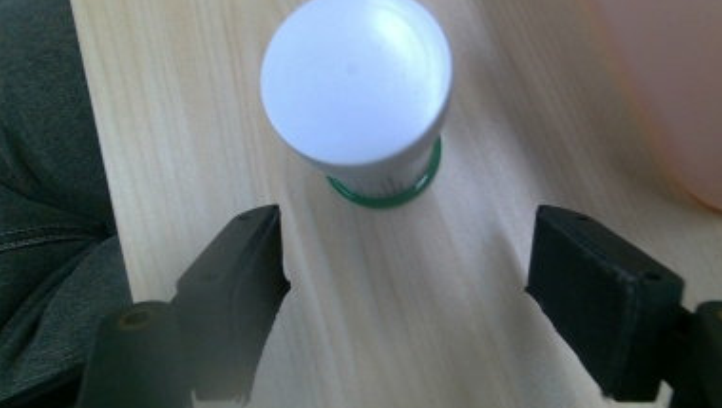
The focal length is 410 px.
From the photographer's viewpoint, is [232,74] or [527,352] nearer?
[527,352]

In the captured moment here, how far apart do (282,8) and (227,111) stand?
0.143 feet

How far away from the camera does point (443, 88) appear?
0.081m

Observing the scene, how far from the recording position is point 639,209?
0.402 feet

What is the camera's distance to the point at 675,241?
0.119 m

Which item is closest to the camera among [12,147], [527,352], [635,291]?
[635,291]

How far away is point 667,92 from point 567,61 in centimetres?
3.1

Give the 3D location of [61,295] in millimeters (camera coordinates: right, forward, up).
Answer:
(-166, 231, -51)

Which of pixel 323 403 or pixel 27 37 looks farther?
pixel 27 37

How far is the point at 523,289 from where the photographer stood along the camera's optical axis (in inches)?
4.90

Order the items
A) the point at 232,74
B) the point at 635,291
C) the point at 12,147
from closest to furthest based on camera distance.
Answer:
the point at 635,291
the point at 232,74
the point at 12,147

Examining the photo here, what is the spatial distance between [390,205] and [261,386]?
0.234 ft

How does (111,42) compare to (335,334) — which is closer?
(335,334)

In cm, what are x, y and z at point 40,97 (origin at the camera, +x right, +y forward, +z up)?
(-19.2, 25.1, 6.4)

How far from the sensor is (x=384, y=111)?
0.081 m

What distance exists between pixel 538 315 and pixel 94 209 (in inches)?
10.89

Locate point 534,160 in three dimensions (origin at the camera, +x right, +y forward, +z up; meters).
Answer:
(0.056, 0.131, 0.014)

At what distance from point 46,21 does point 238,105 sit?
7.87 inches

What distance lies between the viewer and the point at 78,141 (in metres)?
0.258

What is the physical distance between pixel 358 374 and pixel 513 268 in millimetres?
59

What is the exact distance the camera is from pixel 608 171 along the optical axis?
126mm

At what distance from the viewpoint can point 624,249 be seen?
7.4 centimetres

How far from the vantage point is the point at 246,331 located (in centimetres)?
7.5
